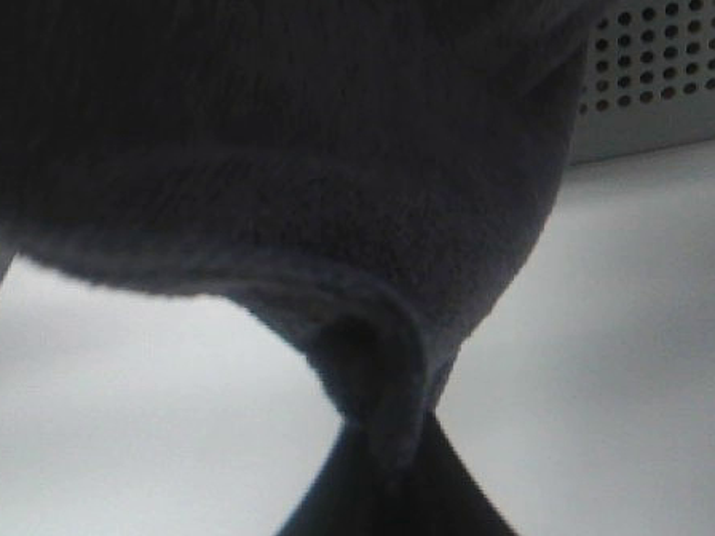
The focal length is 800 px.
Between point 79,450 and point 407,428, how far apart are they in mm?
267

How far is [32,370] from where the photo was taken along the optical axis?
38.3 cm

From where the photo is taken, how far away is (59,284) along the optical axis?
432 mm

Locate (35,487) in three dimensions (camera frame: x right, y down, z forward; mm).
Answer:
(-128, 88, 327)

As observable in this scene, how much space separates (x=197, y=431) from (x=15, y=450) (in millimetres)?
82

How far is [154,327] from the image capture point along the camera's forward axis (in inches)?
15.12

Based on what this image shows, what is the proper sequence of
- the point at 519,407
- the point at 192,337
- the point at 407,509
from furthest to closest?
1. the point at 192,337
2. the point at 519,407
3. the point at 407,509

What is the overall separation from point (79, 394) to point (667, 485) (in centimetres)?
24.8

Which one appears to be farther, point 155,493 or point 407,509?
point 155,493

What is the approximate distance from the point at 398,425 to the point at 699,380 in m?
0.216

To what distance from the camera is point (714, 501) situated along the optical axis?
0.249m

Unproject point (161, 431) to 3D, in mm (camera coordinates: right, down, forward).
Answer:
(-80, 67, 332)

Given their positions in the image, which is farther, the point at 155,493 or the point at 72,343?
the point at 72,343

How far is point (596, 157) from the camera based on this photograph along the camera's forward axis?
15.25 inches

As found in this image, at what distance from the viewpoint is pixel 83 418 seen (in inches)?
13.76

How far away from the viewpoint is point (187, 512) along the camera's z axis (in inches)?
11.73

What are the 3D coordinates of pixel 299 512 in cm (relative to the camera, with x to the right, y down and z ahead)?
(-0.6, 2.7, 8.9)

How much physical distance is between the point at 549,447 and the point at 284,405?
0.108 metres

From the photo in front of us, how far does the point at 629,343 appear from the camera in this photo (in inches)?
11.96

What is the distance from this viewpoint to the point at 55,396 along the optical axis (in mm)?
366

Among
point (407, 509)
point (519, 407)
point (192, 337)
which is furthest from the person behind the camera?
point (192, 337)
